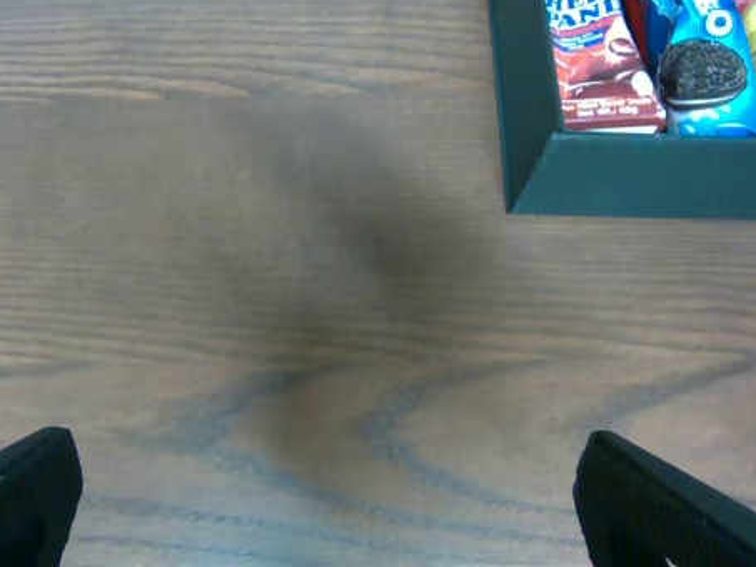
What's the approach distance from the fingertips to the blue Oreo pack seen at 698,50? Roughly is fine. 9 in
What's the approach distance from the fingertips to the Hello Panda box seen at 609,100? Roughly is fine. 9 in
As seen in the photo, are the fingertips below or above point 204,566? Above
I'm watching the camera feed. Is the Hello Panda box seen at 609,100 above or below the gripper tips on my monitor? Above
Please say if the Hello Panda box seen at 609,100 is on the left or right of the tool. Right
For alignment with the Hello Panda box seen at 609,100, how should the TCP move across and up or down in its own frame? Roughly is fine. Right: 6 in, up: 1 in
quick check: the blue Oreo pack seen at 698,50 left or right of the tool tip Right
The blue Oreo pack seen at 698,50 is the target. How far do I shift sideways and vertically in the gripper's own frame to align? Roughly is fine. Right: 7 in, up: 2 in
